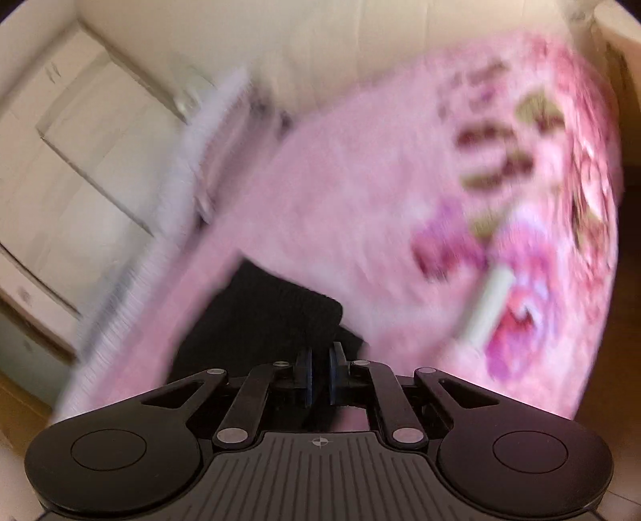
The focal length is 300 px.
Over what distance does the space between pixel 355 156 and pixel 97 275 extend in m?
2.252

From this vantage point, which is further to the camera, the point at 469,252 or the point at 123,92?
the point at 123,92

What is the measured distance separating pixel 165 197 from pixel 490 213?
0.861m

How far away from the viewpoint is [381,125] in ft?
1.300

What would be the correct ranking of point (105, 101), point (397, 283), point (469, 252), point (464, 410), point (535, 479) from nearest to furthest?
point (535, 479) → point (464, 410) → point (469, 252) → point (397, 283) → point (105, 101)

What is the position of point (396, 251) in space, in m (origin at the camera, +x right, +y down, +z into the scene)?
(0.058, -0.021, 0.224)

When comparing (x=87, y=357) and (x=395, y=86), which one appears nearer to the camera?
(x=395, y=86)

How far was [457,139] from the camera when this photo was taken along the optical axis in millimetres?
239

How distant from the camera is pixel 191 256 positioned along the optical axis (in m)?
0.833

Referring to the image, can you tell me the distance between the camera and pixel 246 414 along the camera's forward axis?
6.7cm

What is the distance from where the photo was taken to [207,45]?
42.14 inches

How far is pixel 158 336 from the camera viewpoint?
2.110ft

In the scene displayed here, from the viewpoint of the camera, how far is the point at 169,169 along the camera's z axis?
783mm

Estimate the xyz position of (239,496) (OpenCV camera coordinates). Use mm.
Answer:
(-14, 37, 40)

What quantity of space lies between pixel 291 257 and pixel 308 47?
2.096 feet

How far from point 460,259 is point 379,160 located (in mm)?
202

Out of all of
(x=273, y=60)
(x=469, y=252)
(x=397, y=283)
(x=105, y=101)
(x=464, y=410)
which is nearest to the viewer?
(x=464, y=410)

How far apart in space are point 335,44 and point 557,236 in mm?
675

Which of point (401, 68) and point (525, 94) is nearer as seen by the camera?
point (525, 94)

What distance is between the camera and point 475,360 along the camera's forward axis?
146 mm

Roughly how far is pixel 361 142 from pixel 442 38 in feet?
0.940

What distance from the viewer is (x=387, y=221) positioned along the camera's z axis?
9.93 inches

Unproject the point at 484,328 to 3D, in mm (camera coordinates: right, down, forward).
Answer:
(92, 27, 148)
